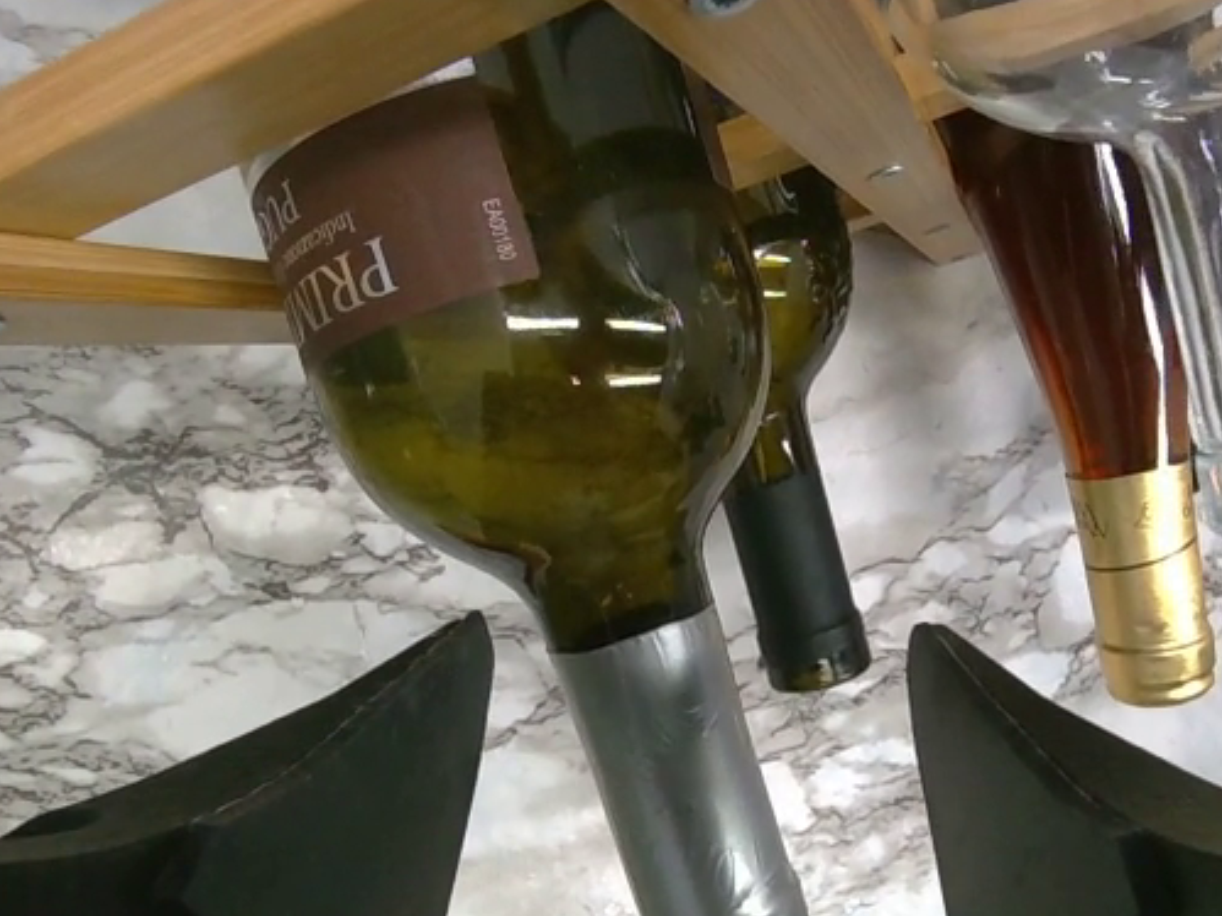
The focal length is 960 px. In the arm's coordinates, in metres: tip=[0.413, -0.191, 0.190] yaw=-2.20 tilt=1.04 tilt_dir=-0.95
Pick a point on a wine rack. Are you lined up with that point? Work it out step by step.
Wine rack: at (326, 20)
Spot straight below the gripper: (684, 644)
Gap right in the image: about -0.059 m
Gap up in the image: about 0.062 m
Image right, in the arm's axes = (cos(yaw), sin(yaw)) = (cos(-2.20), sin(-2.20)) = (-0.589, -0.808)
Image up, in the arm's axes = (-sin(yaw), cos(yaw)) = (0.808, -0.589)
Move = gap right * image right + gap up * image up = -0.059 * (-0.589, -0.808) + 0.062 * (0.808, -0.589) = (0.085, 0.011) m
Goal = tip + move = (0.413, -0.191) + (0.085, 0.011) = (0.498, -0.180) m
Length of the move = sqrt(0.085^2 + 0.011^2) = 0.086 m
Lined up (within 0.02 m)? 0.086 >= 0.02, so no
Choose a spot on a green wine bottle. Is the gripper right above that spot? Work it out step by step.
Green wine bottle: at (777, 510)
Spot straight below the gripper: (684, 644)
Gap right in the image: about 0.061 m
Gap up in the image: about 0.031 m
Image right, in the arm's axes = (cos(yaw), sin(yaw)) = (cos(-2.20), sin(-2.20)) = (-0.589, -0.808)
Image up, in the arm's axes = (-sin(yaw), cos(yaw)) = (0.808, -0.589)
Move = gap right * image right + gap up * image up = 0.061 * (-0.589, -0.808) + 0.031 * (0.808, -0.589) = (-0.011, -0.068) m
Goal = tip + move = (0.413, -0.191) + (-0.011, -0.068) = (0.402, -0.259) m
Length of the move = sqrt((-0.011)^2 + (-0.068)^2) = 0.069 m
Lined up (within 0.02 m)? 0.069 >= 0.02, so no
